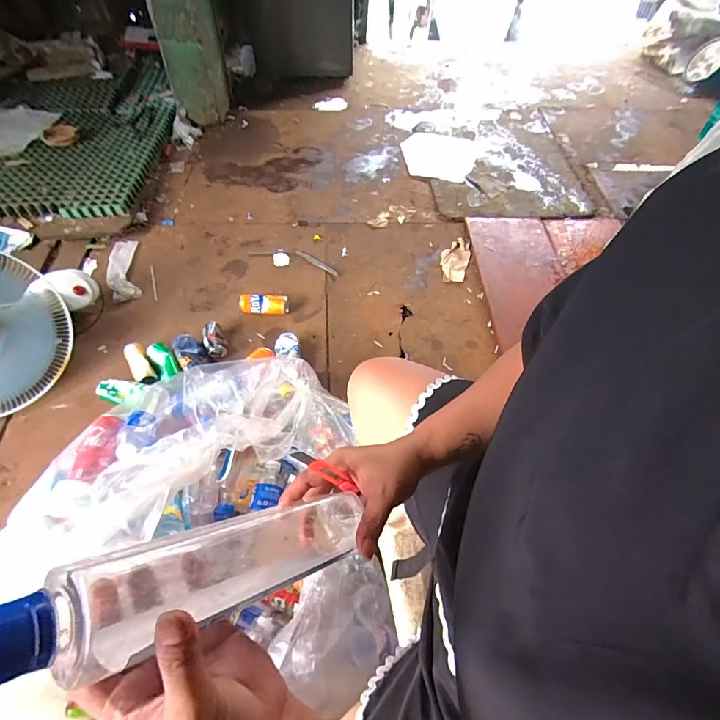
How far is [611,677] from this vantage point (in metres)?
0.183

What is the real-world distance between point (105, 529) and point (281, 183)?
1.449m

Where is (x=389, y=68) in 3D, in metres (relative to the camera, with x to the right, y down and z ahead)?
(0.171, -1.681, 2.365)

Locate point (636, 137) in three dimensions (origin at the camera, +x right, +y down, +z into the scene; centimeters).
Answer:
(128.3, -103.5, 190.6)

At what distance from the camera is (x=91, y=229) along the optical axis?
1406 mm

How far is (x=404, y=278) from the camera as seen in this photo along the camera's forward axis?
1.435m

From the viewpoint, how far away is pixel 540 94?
218.8cm

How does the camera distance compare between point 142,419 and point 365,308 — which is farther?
point 365,308

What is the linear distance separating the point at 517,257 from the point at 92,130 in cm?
188.6

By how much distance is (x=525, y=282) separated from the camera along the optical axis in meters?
1.395

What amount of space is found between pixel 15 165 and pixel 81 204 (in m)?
0.428

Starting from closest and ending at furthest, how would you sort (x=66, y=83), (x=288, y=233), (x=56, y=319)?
(x=56, y=319), (x=288, y=233), (x=66, y=83)

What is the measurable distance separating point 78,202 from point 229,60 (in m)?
1.375

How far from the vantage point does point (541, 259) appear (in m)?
1.454

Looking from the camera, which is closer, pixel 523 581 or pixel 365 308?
pixel 523 581

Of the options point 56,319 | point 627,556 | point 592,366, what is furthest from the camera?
point 56,319

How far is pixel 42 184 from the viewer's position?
152.5 cm

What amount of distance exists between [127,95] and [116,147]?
1.713 feet

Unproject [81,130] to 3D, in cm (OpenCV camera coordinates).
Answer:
(-119.9, -98.7, 176.6)

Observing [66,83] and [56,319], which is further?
[66,83]

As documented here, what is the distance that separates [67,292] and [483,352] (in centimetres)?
123.7

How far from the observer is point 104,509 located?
643 millimetres

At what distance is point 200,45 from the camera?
5.508ft
